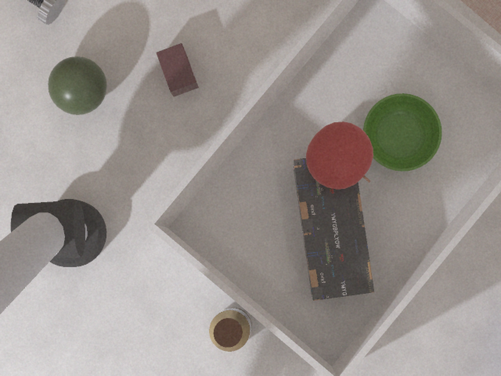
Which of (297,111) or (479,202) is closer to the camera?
(479,202)

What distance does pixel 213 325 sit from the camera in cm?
104.3

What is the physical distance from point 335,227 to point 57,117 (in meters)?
0.354

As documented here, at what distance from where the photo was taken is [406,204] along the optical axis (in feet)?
3.679

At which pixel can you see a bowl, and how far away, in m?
(403, 131), 1.124 m

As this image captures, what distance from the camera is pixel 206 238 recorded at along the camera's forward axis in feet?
3.696

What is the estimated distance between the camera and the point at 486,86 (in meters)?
1.128

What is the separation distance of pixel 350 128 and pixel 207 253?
236 mm

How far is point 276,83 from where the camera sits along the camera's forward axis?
3.437ft

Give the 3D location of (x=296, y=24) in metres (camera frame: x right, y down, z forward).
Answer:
(0.054, -0.192, 1.145)

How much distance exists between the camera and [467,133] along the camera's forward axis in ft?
3.691

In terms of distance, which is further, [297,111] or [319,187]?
[297,111]

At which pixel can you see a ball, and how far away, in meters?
[77, 85], 1.082 meters

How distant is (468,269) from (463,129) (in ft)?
0.529

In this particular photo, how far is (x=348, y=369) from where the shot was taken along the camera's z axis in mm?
994

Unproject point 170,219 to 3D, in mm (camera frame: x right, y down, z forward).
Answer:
(-90, 36, 1096)

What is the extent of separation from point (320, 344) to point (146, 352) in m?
0.200

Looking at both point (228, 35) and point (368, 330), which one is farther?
point (228, 35)

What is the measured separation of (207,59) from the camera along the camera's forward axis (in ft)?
3.758
